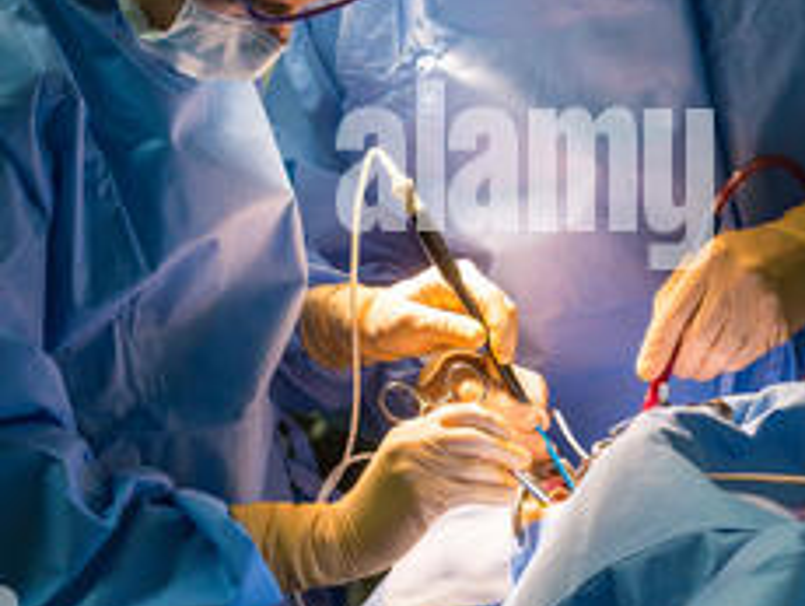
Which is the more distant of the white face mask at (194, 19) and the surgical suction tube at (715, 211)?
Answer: It's the surgical suction tube.
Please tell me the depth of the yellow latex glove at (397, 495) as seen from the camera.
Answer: Somewhere near 174.7 cm.
